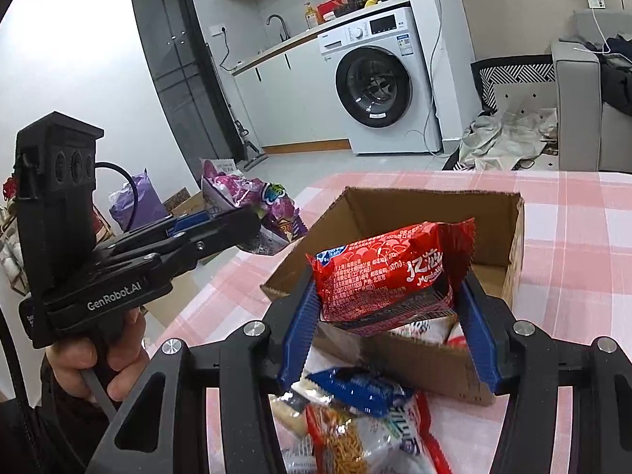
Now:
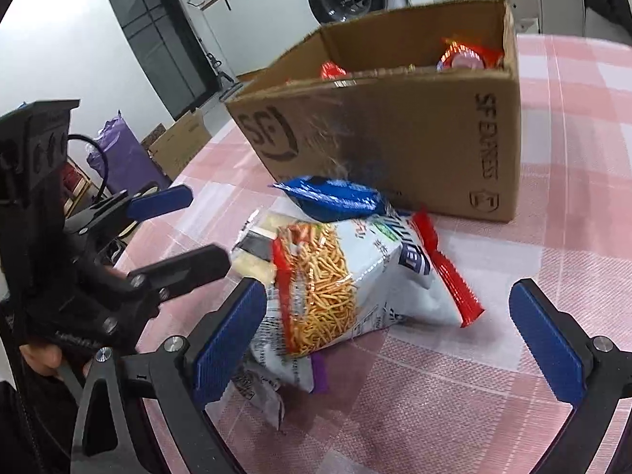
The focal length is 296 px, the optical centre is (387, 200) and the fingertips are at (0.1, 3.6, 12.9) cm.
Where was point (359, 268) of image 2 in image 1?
[371, 453]
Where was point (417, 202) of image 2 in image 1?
[418, 387]
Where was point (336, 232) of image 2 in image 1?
[357, 427]
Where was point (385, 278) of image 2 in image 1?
[388, 458]
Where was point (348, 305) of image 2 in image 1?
[362, 473]
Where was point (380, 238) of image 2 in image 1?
[387, 434]
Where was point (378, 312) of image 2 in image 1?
[382, 471]
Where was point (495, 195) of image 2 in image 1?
[478, 395]
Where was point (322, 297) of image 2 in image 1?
[346, 469]
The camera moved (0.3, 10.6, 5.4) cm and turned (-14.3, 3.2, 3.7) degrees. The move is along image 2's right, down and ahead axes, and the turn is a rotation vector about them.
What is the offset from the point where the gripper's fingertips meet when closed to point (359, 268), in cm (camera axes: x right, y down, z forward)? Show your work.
Match in image 1: (371, 453)
Lens distortion: too large to triangulate
Estimated depth ≈ 13.6 cm
Right of the camera = (x - centre x) × depth / focal length = (359 - 387) × 13.6 / 296 = -1.3 cm
Down from the camera = (y - centre y) × depth / focal length = (268 - 200) × 13.6 / 296 = 3.1 cm
Offset = (right, down, depth) - fingertips = (-1.3, 3.1, 13.6) - (0.1, 3.6, 12.9) = (-1.4, -0.5, 0.7) cm
Is that point where the fingertips would close? maybe
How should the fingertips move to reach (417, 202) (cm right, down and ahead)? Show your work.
Match in image 1: (418, 387)
Lens distortion: too large to triangulate
Estimated depth ≈ 21.6 cm
Right of the camera = (x - centre x) × depth / focal length = (417 - 387) × 21.6 / 296 = 2.2 cm
Down from the camera = (y - centre y) × depth / focal length = (202 - 200) × 21.6 / 296 = 0.1 cm
Offset = (right, down, depth) - fingertips = (2.2, 0.1, 21.6) - (0.1, 3.6, 12.9) = (2.1, -3.5, 8.7) cm
Is that point where the fingertips would close? no
